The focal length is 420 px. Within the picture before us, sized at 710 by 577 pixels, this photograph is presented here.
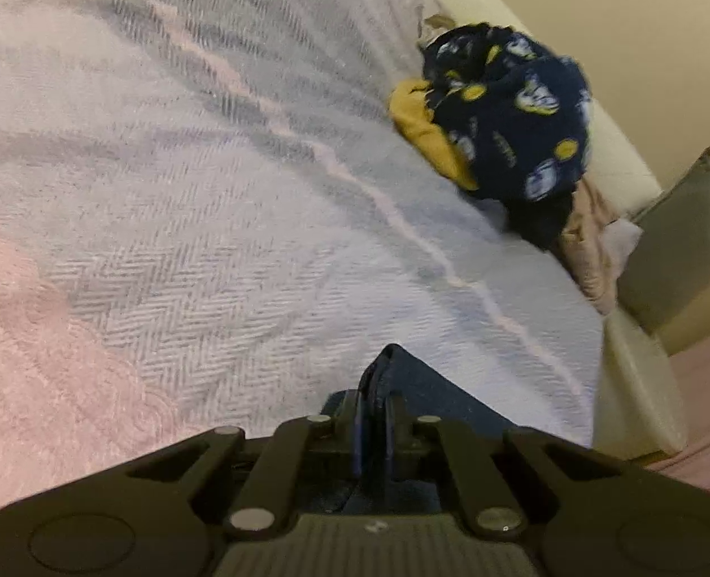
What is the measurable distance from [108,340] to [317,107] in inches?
13.61

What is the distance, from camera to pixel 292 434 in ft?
0.312

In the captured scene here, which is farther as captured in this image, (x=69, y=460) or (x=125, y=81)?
(x=125, y=81)

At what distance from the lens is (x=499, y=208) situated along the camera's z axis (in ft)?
1.969

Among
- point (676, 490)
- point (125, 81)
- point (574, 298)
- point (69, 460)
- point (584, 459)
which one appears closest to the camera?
point (676, 490)

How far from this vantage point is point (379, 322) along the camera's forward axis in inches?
12.37

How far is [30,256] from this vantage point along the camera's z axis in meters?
0.180

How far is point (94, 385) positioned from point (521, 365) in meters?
0.382

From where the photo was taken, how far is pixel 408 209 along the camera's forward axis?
0.429m

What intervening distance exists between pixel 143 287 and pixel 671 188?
105.7 cm

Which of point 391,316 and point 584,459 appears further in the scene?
point 391,316

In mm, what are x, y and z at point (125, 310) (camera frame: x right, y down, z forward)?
(-126, 11, 204)

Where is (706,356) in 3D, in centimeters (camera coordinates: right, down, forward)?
(106.5, 19.3, 92.4)

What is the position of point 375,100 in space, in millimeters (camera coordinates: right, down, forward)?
(26, -263, 540)

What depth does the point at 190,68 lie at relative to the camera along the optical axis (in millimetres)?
328

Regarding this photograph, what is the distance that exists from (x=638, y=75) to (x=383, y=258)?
899 millimetres

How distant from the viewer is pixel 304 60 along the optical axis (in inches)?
17.80

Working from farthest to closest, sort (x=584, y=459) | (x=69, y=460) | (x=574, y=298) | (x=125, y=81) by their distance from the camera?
(x=574, y=298) → (x=125, y=81) → (x=69, y=460) → (x=584, y=459)

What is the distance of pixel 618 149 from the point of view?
816mm

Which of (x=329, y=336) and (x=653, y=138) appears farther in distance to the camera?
(x=653, y=138)

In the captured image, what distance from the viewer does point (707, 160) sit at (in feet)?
2.248

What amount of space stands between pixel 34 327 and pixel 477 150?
497 millimetres

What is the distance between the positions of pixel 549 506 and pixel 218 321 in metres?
0.210
